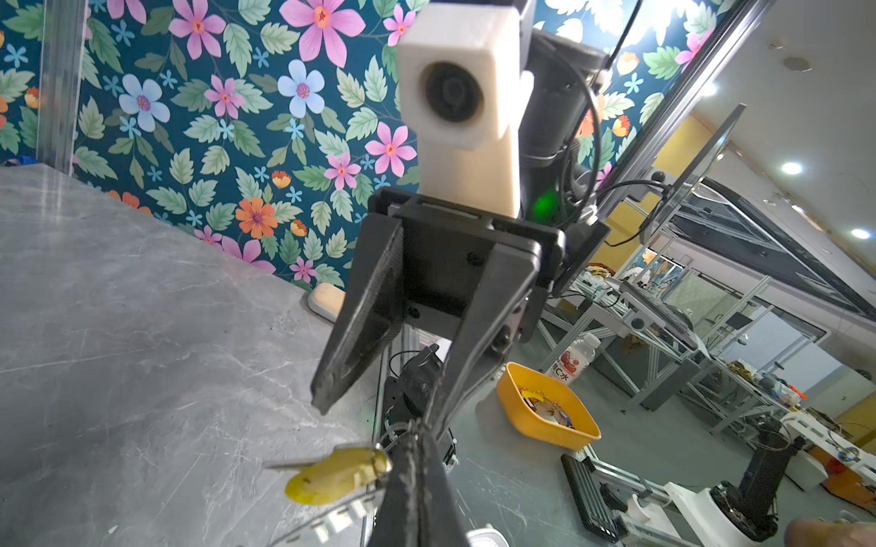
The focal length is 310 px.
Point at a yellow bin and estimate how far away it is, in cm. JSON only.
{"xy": [588, 436], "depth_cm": 66.8}
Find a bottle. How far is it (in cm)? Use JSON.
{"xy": [576, 358], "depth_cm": 83.7}
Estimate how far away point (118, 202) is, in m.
0.584
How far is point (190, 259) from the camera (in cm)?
56.5
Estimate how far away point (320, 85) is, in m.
0.576
